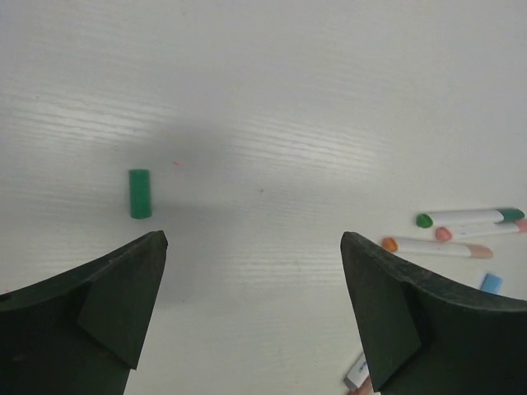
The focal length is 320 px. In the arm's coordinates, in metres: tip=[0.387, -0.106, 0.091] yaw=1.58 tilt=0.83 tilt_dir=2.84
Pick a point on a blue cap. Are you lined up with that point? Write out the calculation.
Blue cap: at (491, 284)
Spot straight below the gripper: (221, 213)
Error right in the picture ≈ 0.267 m
Error up in the picture ≈ -0.084 m
Picture right, in the arm's axes = (cos(yaw), sin(yaw)) = (cos(1.58), sin(1.58)) = (-0.009, 1.000)
Picture up, in the arm's axes = (-sin(yaw), cos(yaw)) = (-1.000, -0.009)
Move = error right × picture right + error up × picture up = 0.267 × (-0.009, 1.000) + (-0.084) × (-1.000, -0.009) = (0.082, 0.268) m
Target = tip + move = (0.387, -0.106) + (0.082, 0.268) = (0.469, 0.162) m
Length of the move = √(0.082² + 0.268²) = 0.280 m
Lined up (within 0.02 m)? 0.280 ≥ 0.02, so no
